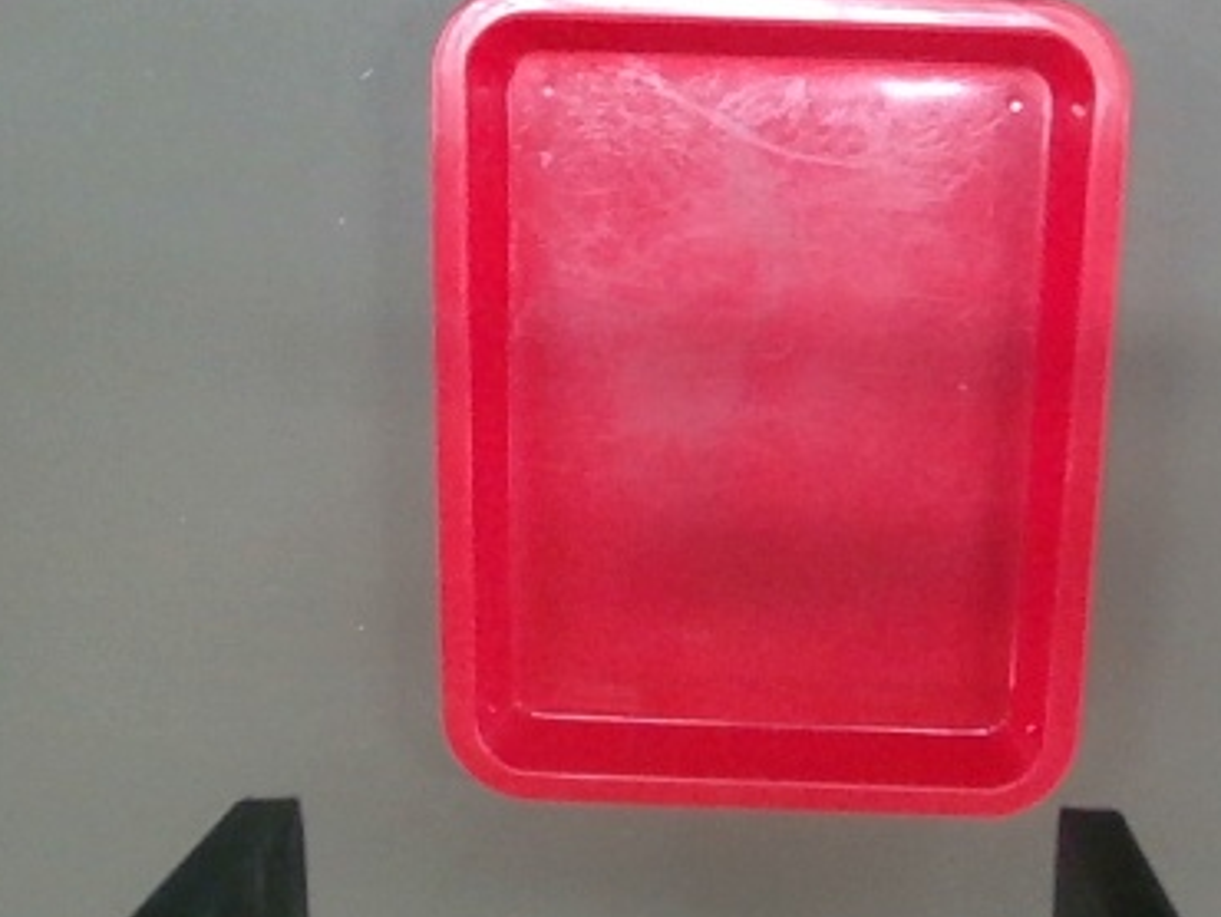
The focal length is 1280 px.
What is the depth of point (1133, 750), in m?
0.56
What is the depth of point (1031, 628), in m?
0.54
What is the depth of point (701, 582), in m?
0.55
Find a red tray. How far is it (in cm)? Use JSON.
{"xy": [780, 249], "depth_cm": 52.0}
